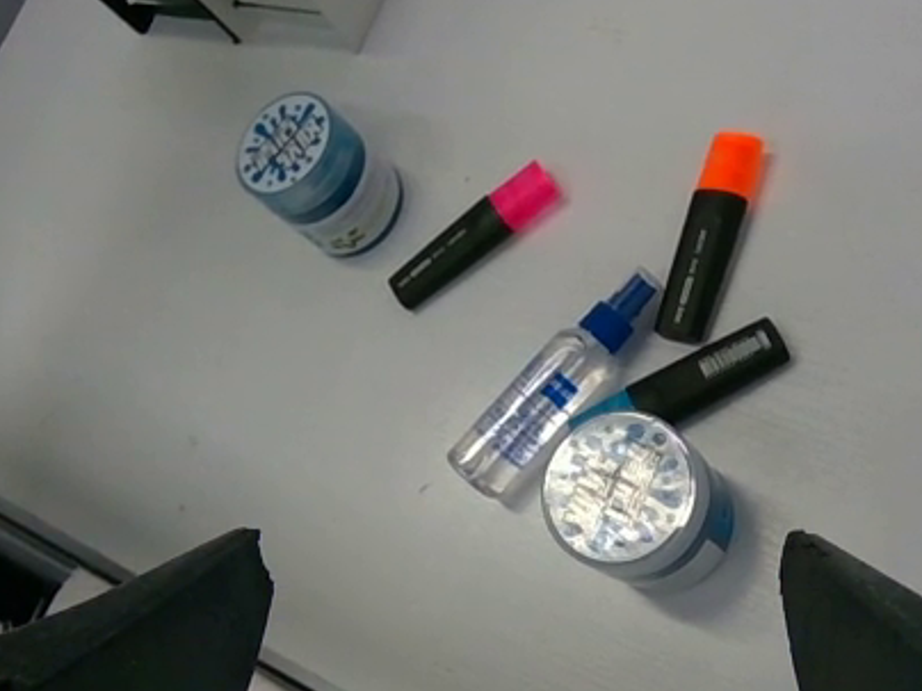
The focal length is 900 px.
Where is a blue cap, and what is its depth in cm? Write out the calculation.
Pixel: (610, 318)
Endpoints: (598, 338), (653, 277)
Span in pixels = √((653 − 598)² + (338 − 277)²) = 82 px
Real span ≈ 3.9 cm
Distance = focal length × real span ÷ span in pixels = 900 × 3.9 ÷ 82 = 42.8 cm
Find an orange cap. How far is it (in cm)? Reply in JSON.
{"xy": [736, 156], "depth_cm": 42.8}
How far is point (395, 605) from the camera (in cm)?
45.1
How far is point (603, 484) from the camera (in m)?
0.35
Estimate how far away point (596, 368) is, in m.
0.42
